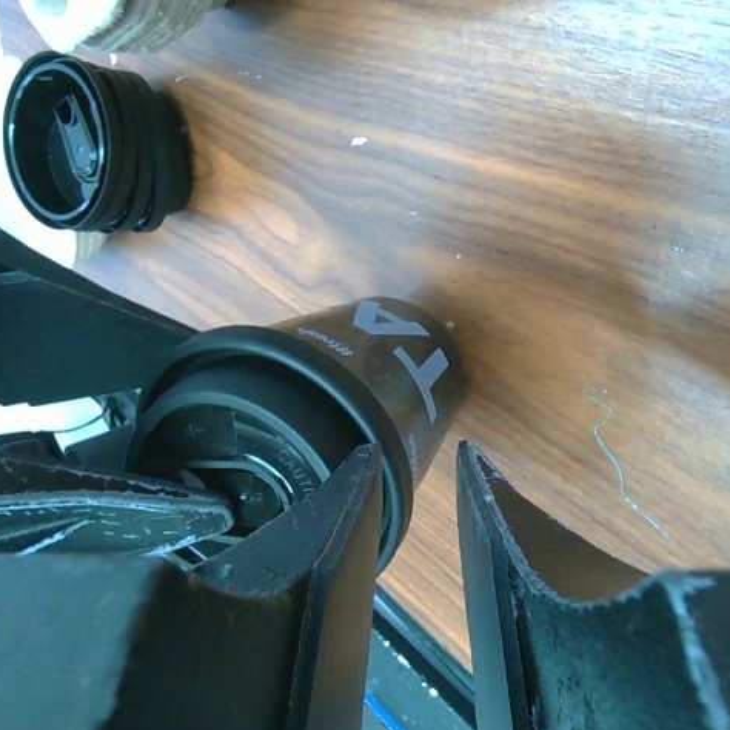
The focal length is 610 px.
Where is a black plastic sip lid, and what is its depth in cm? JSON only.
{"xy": [93, 142], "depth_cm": 32.8}
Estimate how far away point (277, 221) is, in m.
0.31
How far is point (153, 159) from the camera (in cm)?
32.4
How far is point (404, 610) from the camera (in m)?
0.34
